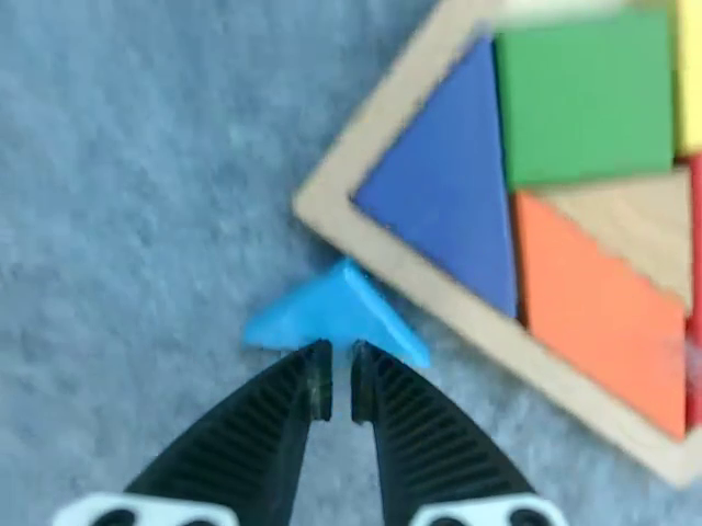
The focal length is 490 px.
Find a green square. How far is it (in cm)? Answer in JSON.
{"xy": [581, 93], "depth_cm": 10.3}
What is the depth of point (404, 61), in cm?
10.3
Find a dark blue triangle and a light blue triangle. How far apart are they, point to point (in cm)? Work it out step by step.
Dark blue triangle: pixel (450, 185), depth ≈ 10.7 cm
Light blue triangle: pixel (335, 318), depth ≈ 11.6 cm
Difference in the image plane ≈ 3.9 cm
Depth difference = 11.6 - 10.7 = 0.9 cm
Straight-line distance = √(difference in the image plane² + depth difference²) = √(3.9² + 0.9²) = 4.0 cm
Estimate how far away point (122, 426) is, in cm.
13.3
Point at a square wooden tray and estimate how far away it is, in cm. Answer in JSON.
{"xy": [393, 111], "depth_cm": 10.5}
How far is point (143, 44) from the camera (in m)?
0.11
